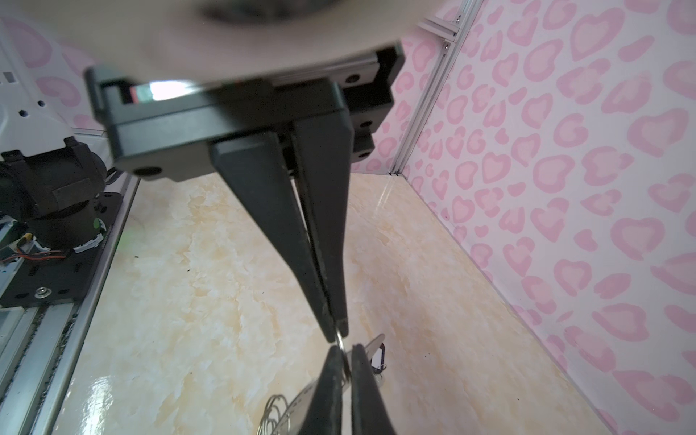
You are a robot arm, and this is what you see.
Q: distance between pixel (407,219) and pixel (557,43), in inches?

Somewhere around 17.8 in.

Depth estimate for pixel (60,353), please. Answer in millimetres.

About 269 mm.

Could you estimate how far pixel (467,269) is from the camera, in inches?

23.1 in from the camera.

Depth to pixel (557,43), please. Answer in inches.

Depth: 19.1 in.

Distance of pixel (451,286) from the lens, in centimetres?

It's roughly 52.6 cm from the lens.

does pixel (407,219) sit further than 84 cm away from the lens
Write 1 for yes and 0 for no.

0

